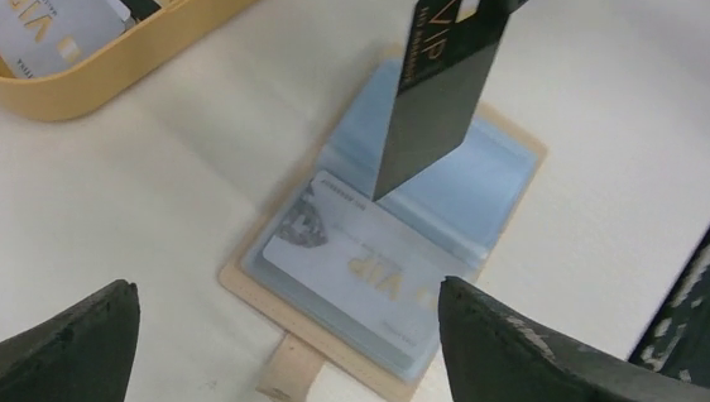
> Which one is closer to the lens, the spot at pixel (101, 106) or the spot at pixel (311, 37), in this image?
The spot at pixel (101, 106)
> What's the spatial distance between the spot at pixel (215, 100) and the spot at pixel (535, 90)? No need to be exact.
18 cm
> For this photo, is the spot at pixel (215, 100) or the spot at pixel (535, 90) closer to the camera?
The spot at pixel (215, 100)
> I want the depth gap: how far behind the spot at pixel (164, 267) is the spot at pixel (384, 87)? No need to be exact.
5 cm
